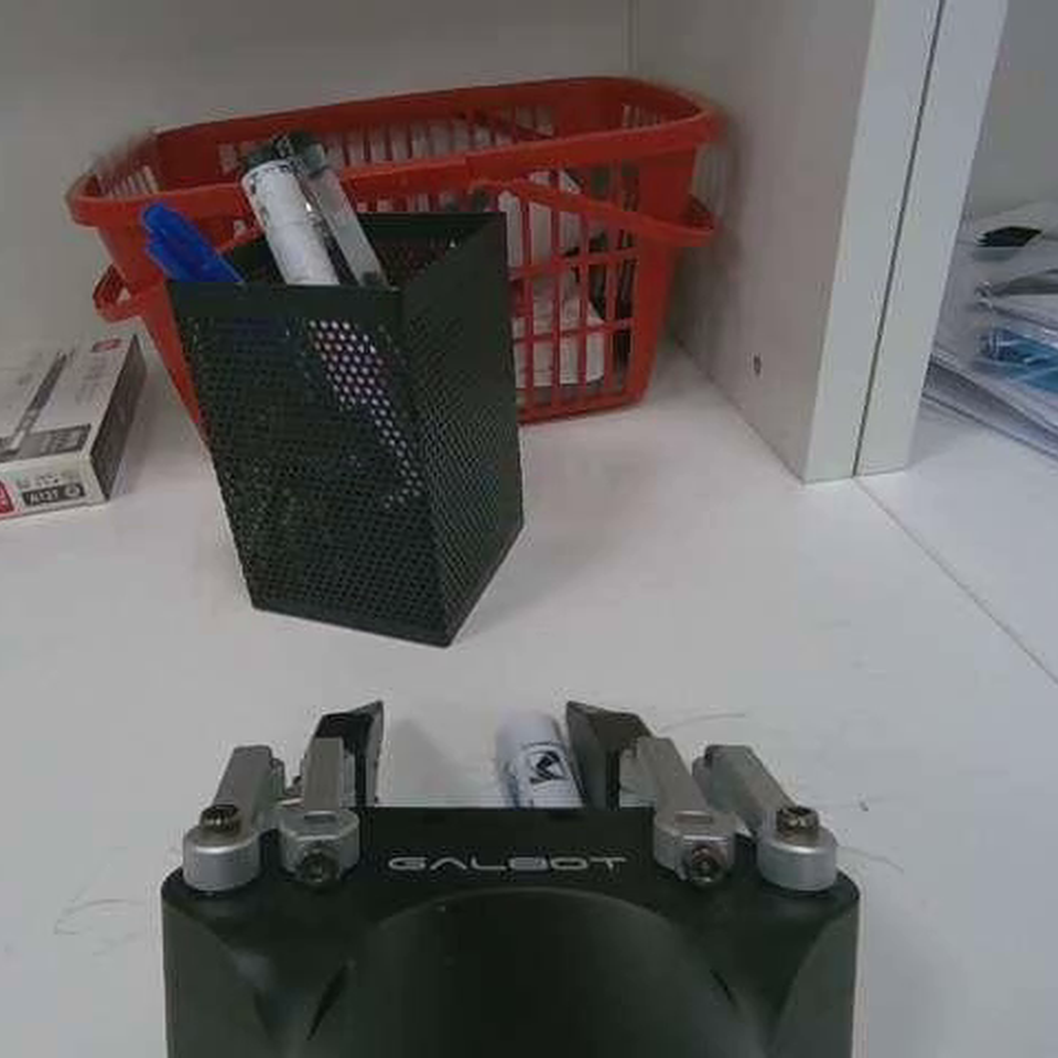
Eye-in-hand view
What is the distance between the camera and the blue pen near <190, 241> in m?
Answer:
0.221 m
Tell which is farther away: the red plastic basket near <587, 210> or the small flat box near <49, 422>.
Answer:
the small flat box
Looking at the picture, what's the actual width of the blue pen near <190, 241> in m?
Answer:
0.014 m
